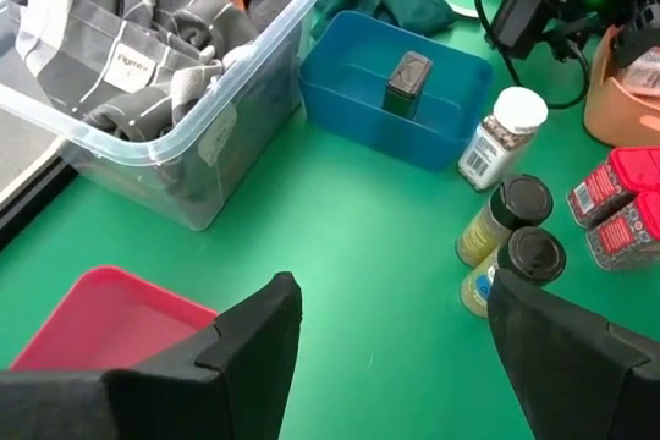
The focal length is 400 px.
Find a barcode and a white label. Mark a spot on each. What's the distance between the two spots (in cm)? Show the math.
Barcode: at (582, 193), depth ≈ 41.5 cm
White label: at (131, 67), depth ≈ 27.6 cm
Gap in the image plane ≈ 40.4 cm
Depth gap = 41.5 − 27.6 = 13.9 cm
Straight-line distance = √(gap in the image plane² + depth gap²) = √(40.4² + 13.9²) = 42.7 cm
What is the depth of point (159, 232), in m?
0.371
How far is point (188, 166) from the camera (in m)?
0.289
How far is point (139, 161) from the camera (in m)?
0.237
